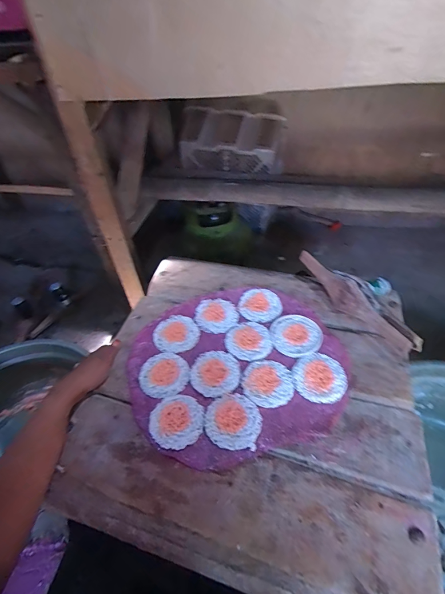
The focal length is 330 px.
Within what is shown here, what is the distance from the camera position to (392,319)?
0.535m

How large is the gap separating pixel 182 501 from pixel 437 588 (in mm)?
289

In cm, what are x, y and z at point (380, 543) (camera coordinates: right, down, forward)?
(18.1, 28.3, 37.3)

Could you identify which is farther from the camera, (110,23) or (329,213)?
(329,213)

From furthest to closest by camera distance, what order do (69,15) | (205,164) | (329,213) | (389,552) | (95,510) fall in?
(329,213) > (205,164) > (69,15) > (95,510) > (389,552)

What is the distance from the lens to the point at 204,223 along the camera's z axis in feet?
3.514

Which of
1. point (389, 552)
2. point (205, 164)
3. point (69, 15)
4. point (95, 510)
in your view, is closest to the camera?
point (389, 552)

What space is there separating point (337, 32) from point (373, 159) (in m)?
0.895

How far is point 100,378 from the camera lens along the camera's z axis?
0.525m

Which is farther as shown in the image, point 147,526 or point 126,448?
point 126,448

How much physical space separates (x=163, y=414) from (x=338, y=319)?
0.354 metres

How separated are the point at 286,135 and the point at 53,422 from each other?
3.886ft

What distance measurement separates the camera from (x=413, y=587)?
0.341 meters

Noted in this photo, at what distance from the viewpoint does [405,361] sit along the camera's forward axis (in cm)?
54.5

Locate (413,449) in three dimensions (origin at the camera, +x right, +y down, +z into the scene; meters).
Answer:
(0.262, 0.208, 0.446)

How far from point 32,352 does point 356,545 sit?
0.811 m

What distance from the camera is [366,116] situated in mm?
1191

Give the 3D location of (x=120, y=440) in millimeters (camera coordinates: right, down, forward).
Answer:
(-147, 206, 468)

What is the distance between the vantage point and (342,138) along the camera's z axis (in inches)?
48.84

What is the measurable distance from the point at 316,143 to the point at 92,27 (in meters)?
0.931

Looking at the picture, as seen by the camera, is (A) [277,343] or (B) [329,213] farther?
(B) [329,213]

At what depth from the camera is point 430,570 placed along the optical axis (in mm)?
353

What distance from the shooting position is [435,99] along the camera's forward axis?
1.125 metres
